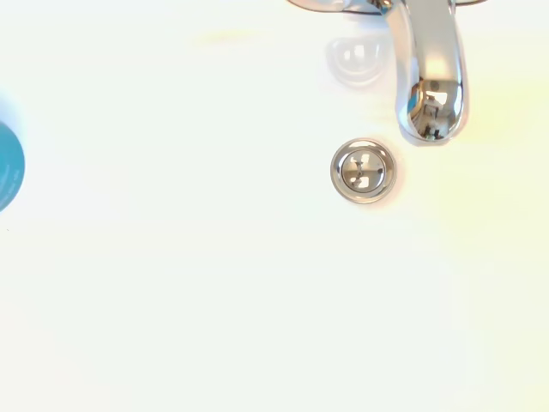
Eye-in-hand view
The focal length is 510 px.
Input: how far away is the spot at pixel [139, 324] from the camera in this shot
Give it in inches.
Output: About 19.0 inches.
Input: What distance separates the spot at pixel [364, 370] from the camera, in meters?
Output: About 0.477 meters.
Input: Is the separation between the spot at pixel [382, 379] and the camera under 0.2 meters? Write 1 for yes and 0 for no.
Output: 0
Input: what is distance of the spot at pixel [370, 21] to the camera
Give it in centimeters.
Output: About 49.9 centimeters.
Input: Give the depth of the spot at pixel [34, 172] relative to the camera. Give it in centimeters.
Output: About 49.1 centimeters.
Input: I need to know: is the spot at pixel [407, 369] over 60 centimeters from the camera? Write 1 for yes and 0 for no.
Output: 0
